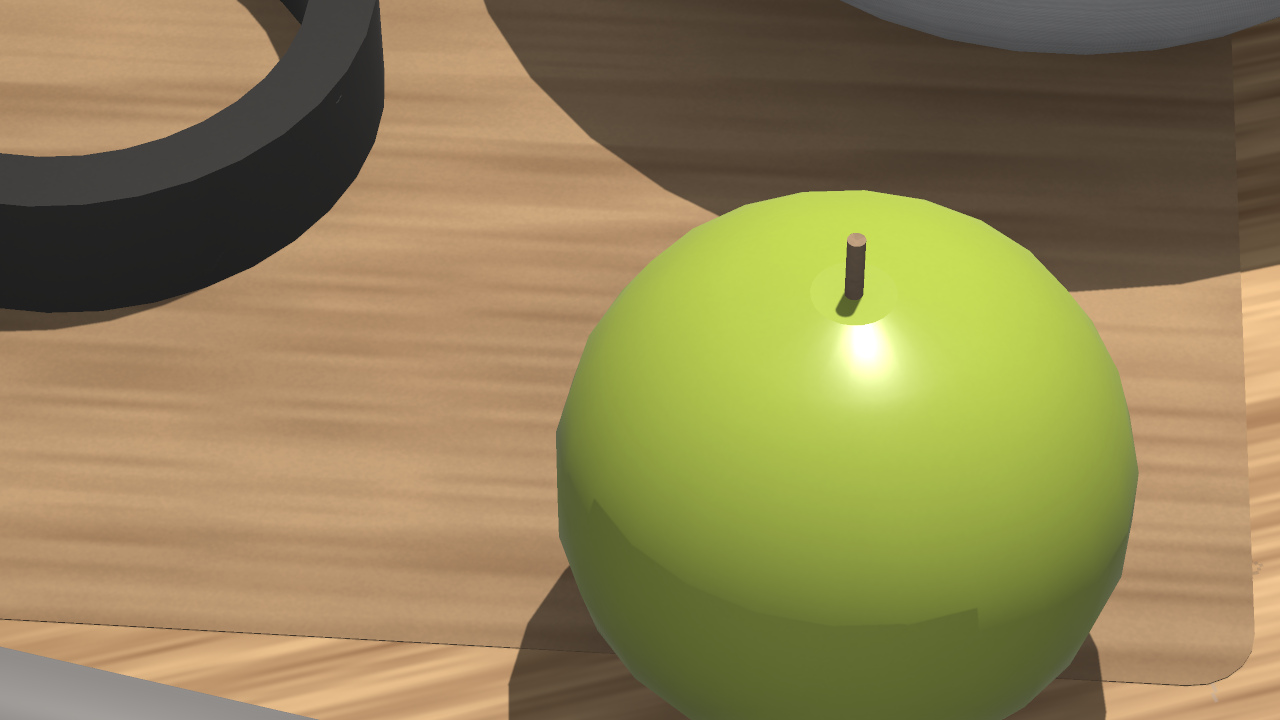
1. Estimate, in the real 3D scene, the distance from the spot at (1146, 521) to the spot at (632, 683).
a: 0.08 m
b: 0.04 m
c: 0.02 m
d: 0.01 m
a: 0.08 m
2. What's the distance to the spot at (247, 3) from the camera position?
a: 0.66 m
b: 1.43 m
a: 0.66 m
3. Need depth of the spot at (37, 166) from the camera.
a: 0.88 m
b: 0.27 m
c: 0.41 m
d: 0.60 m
d: 0.60 m
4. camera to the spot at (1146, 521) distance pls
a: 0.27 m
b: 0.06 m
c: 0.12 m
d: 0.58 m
d: 0.58 m
